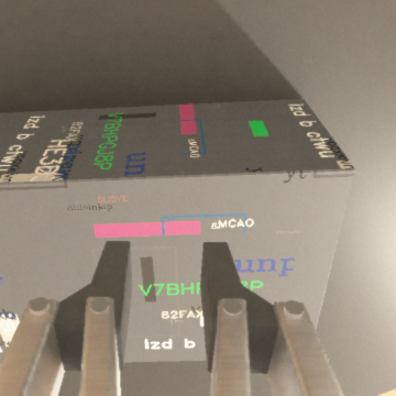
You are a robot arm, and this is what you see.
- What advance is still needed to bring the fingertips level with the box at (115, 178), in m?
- 0.079 m
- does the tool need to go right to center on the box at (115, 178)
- no
